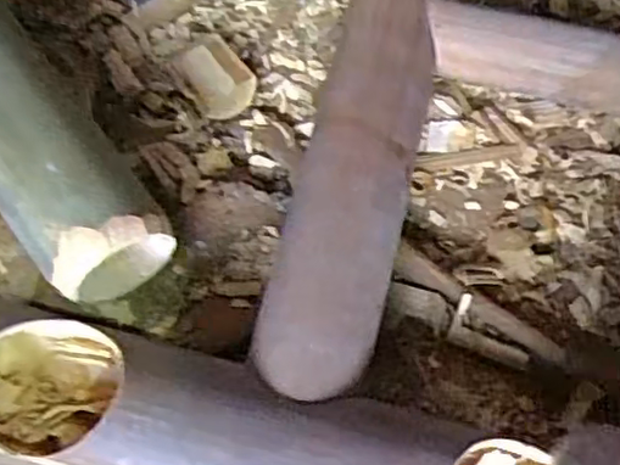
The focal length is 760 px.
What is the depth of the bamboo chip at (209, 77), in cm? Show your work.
Edges: (194, 42), (240, 113)
True size: about 6.0 cm
Apparent size = sqrt((240 - 194)^2 + (113 - 42)^2) = 85 px
Depth = focal length * true size / apparent size = 760 * 6.0 / 85 = 53.6 cm
